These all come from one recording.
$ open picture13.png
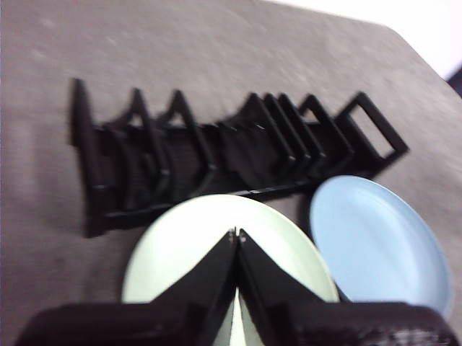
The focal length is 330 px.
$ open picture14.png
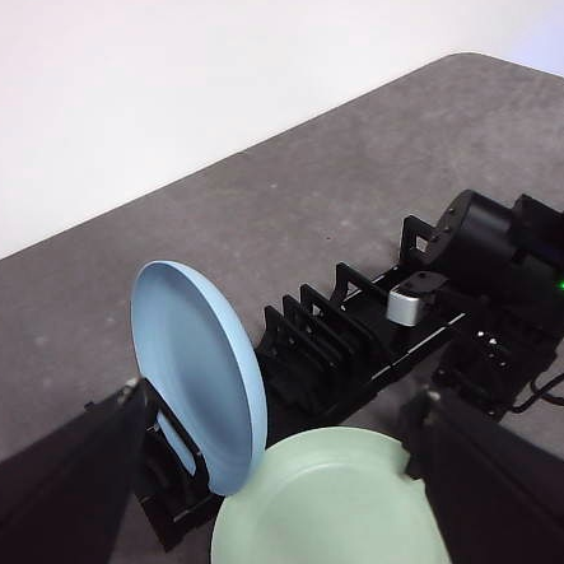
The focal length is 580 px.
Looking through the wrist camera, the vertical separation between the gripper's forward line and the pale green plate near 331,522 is 285 millimeters down.
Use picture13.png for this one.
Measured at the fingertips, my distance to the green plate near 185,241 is 201 millimeters.
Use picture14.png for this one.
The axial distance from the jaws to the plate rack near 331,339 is 368 millimeters.
